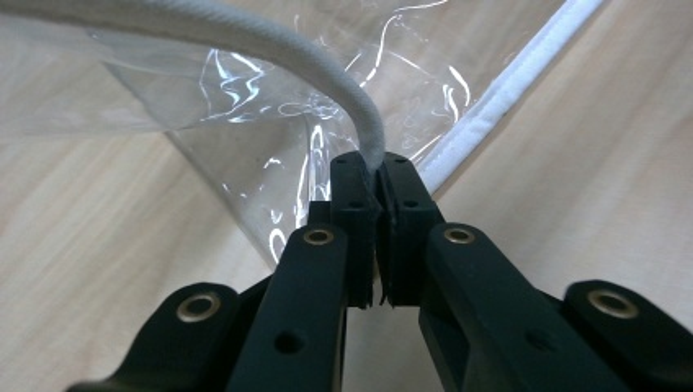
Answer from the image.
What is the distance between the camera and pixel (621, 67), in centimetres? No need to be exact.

13 cm.

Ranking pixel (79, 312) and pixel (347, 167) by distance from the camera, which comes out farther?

Pixel (79, 312).

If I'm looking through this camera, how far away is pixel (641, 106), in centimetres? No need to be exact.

12 cm.

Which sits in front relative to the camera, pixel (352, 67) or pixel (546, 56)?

Pixel (546, 56).

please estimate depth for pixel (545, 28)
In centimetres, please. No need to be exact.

15 cm.

